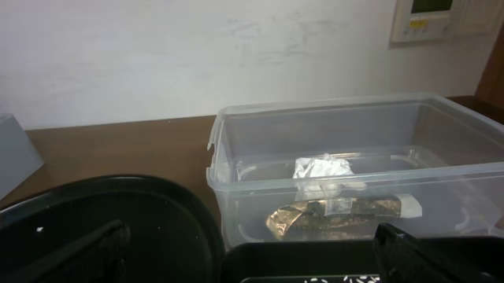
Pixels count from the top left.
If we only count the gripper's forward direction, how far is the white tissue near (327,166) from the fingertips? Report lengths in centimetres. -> 21.7 centimeters.
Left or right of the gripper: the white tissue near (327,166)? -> Right.
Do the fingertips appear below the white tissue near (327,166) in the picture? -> Yes.
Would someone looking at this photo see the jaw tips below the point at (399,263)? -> No.
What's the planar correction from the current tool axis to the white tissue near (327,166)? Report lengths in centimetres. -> Right by 10.0 centimeters, then down by 9.7 centimeters.
